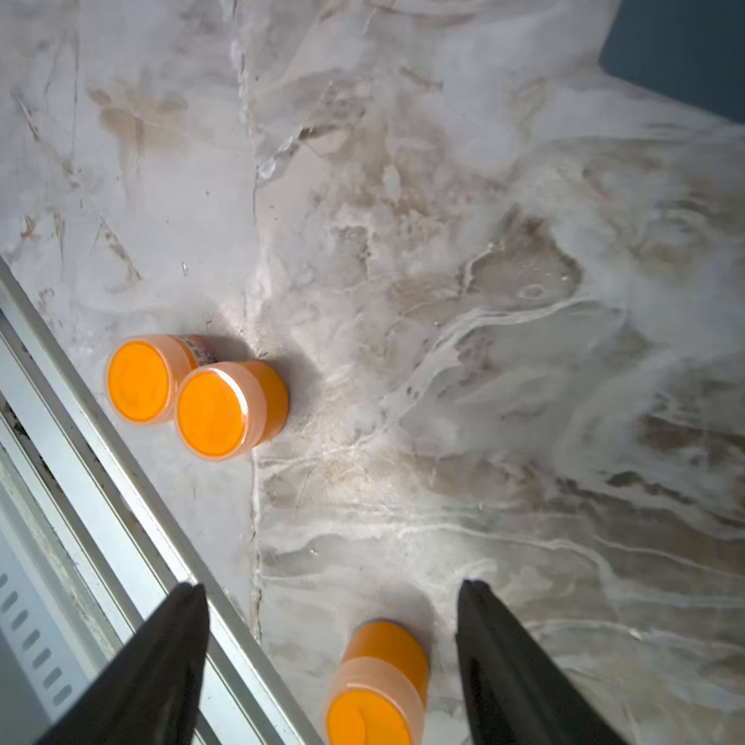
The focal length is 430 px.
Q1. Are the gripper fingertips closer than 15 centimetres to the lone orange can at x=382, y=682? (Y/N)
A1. Y.

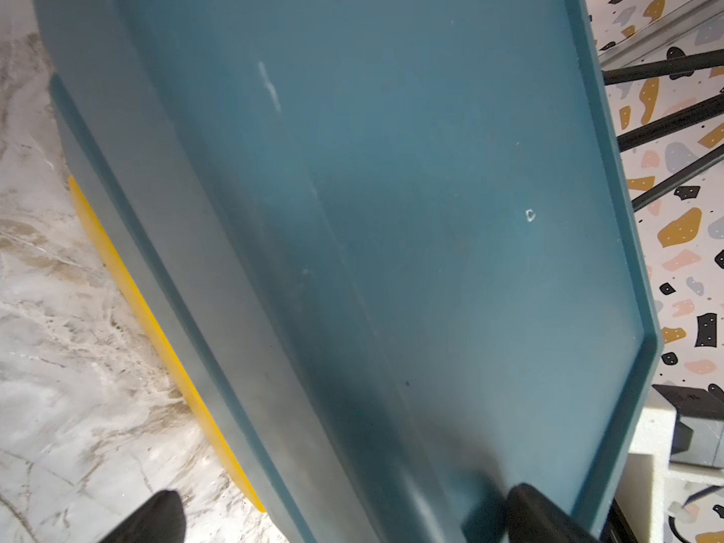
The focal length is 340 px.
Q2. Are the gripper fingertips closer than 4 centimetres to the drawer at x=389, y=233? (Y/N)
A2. N.

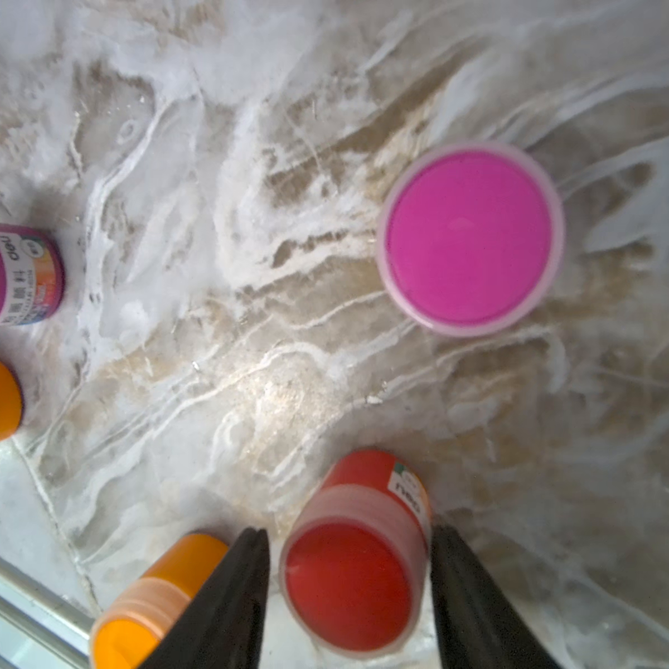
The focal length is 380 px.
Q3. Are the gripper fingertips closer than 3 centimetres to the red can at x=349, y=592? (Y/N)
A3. Y.

